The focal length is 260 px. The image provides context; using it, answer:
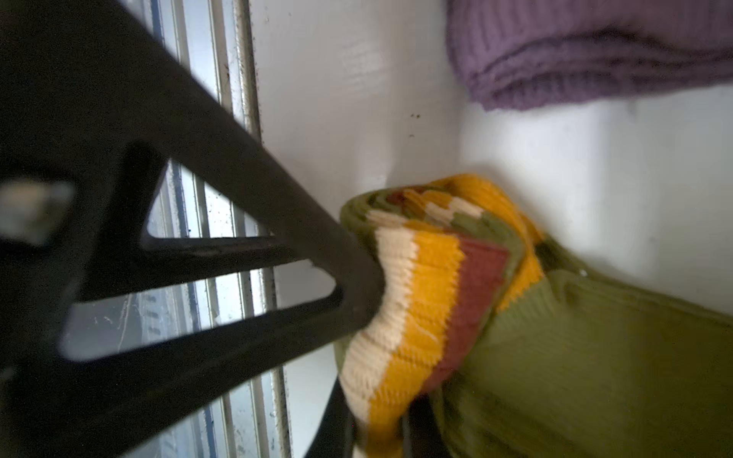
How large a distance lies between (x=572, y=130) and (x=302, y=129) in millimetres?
101

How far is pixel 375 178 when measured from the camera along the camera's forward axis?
104 millimetres

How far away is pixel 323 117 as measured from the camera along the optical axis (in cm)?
11.1

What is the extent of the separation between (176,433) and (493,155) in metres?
0.266

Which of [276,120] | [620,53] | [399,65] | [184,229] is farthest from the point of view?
[184,229]

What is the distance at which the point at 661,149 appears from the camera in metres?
0.068

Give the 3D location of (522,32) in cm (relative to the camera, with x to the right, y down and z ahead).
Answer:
(3.3, -4.0, 5.8)

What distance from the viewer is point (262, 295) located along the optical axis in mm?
137

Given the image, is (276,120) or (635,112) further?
(276,120)

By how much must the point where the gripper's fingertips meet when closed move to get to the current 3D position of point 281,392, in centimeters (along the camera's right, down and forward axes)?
(-5.2, 3.9, 5.0)

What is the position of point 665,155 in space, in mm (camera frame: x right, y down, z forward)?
(77, -17, 68)

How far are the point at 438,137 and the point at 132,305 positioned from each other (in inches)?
9.59

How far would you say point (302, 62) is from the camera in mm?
112

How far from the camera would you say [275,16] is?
116mm

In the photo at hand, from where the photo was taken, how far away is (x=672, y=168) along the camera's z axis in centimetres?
6.8

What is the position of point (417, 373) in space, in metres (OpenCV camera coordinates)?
(0.010, 0.035, 0.063)

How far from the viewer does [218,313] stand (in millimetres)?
156

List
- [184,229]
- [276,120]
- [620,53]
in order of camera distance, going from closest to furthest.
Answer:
[620,53]
[276,120]
[184,229]

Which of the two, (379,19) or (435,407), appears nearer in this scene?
(435,407)

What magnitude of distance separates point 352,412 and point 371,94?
0.099 m

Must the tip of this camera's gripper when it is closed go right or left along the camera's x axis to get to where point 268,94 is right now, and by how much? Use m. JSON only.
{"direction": "left", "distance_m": 0.050}

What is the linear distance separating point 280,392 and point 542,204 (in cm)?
15.6

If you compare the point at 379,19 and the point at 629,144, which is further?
the point at 379,19

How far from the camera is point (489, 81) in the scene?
0.213ft

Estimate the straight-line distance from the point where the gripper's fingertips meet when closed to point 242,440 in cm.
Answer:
12.8

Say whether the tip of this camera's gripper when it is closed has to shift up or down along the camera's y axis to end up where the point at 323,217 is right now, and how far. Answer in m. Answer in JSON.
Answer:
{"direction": "up", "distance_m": 0.052}

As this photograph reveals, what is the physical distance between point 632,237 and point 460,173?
51 mm
